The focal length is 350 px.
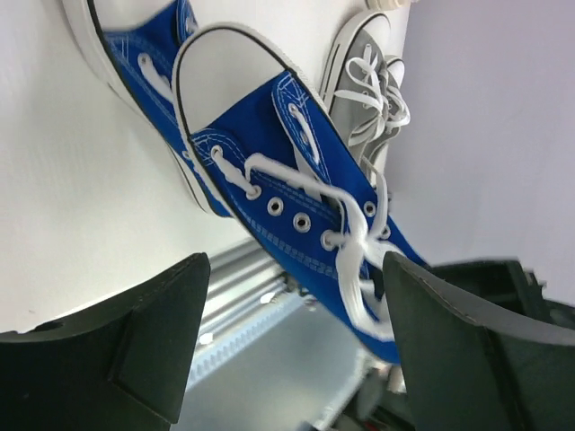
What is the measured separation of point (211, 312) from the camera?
42.6 centimetres

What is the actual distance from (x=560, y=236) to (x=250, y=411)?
2.102ft

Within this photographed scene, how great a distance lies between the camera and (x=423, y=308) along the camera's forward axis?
0.325 ft

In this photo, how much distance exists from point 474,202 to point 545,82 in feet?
0.81

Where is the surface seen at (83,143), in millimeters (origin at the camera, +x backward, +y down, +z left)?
(-258, -54, 155)

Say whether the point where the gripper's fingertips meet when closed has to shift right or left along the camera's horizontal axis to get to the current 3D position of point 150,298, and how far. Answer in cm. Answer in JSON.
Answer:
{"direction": "left", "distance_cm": 3.9}

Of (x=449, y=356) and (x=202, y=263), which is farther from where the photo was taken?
(x=202, y=263)

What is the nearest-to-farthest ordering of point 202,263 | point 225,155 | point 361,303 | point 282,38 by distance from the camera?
1. point 202,263
2. point 361,303
3. point 225,155
4. point 282,38

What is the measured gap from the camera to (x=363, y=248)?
16.9cm

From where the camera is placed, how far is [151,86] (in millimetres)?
242

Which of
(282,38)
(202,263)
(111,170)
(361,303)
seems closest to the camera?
(202,263)

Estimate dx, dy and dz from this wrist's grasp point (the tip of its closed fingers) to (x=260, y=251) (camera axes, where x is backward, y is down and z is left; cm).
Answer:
(-32.7, 2.9, 4.4)

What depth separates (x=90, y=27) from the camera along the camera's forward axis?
21.8 cm

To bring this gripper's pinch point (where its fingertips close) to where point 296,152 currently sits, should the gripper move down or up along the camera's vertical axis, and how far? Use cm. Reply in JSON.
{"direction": "up", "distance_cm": 5.5}

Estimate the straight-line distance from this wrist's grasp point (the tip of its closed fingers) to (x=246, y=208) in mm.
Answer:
62

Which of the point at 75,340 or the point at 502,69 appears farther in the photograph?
the point at 502,69

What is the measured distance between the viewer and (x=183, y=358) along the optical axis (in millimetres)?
117

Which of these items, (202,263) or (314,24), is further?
(314,24)

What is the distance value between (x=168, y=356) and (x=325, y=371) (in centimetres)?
77.7

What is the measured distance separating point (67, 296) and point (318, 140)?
0.24m

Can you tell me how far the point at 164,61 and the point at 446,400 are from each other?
0.814ft

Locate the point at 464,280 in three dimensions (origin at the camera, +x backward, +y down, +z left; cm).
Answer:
(-21.4, 3.9, -10.6)

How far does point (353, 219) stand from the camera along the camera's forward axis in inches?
6.70

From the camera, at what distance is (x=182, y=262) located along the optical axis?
0.13 meters

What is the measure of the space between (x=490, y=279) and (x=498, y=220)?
0.57 metres

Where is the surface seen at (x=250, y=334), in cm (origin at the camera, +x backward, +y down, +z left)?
(-50.7, 17.1, 6.0)

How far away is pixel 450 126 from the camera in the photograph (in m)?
0.72
